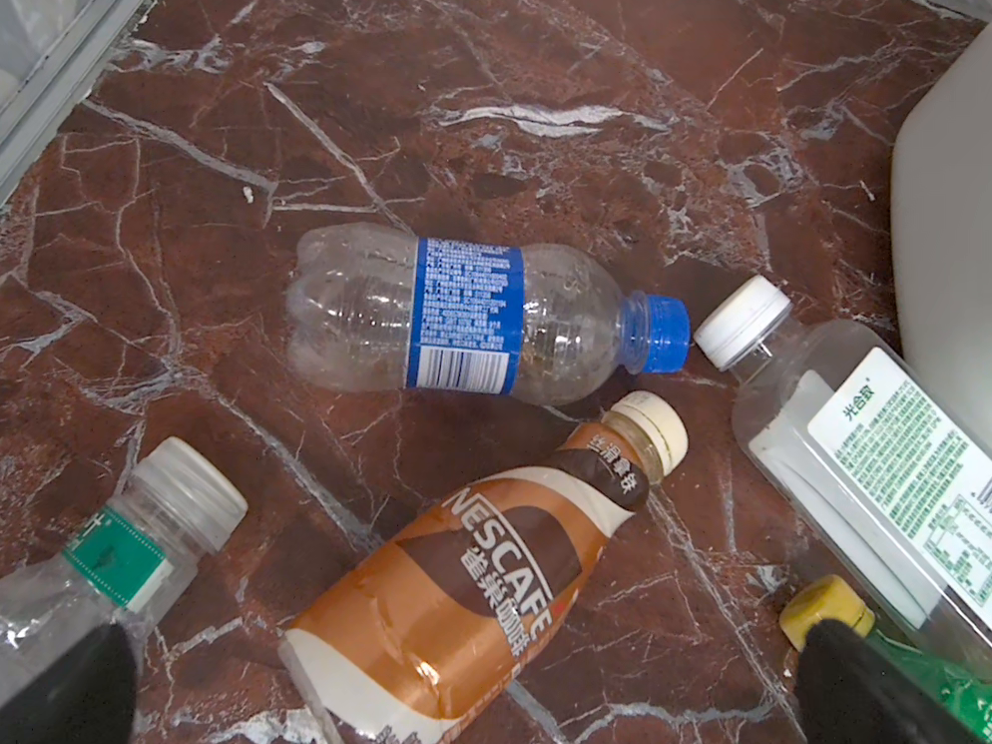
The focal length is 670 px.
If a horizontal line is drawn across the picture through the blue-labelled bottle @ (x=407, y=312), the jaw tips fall below it.
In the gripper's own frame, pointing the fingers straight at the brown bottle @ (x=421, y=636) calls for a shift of 12 mm left and 91 mm down.
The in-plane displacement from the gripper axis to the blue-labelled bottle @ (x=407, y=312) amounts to 19 mm left and 32 mm down.
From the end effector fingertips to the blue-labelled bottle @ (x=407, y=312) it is 160 mm.
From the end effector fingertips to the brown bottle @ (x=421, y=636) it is 119 mm.
